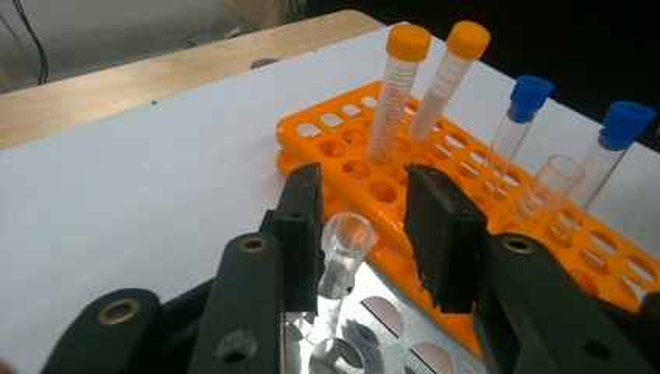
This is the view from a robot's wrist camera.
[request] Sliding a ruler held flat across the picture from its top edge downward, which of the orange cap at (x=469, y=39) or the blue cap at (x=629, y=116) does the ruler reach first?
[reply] the orange cap
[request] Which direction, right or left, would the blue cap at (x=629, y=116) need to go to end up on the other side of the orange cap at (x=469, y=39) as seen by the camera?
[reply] left
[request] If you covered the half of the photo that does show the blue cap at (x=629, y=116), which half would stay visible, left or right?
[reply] left
